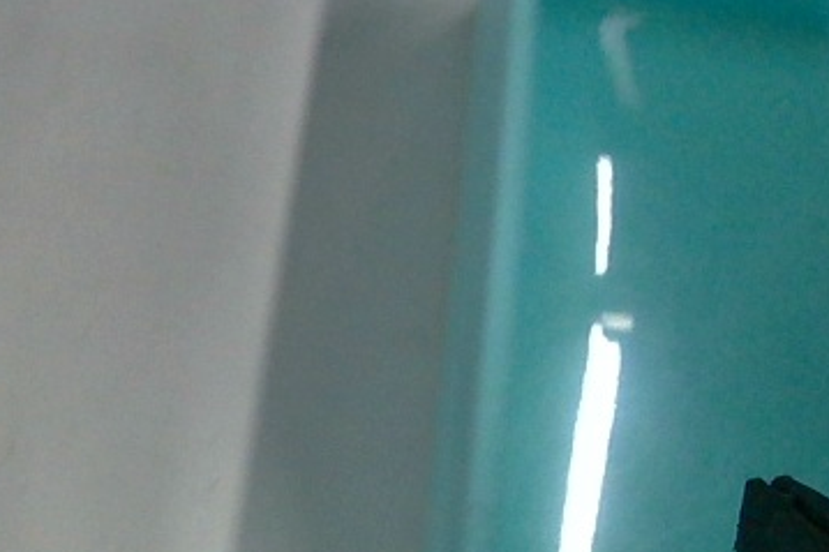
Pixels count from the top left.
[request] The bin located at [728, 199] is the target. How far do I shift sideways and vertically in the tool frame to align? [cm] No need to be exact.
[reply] right by 10, then down by 2
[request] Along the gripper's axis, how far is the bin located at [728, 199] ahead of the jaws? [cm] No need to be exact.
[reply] 13
